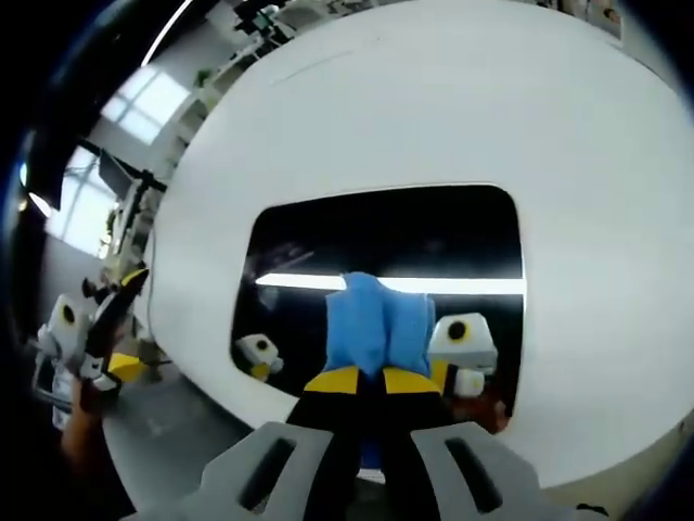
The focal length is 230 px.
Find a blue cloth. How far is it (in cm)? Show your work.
Location: (380, 326)
Edges: (328, 322), (432, 329)
Size in pixels = sqrt((432 - 328)^2 + (329 - 322)^2) = 104 px
True size: about 5.4 cm
Distance from the camera = focal length * true size / size in pixels = 230 * 5.4 / 104 = 11.9 cm
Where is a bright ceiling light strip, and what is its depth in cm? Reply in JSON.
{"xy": [410, 284], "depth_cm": 13.5}
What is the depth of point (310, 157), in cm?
22.1
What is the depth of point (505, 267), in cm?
11.3
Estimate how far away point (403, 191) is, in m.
0.156
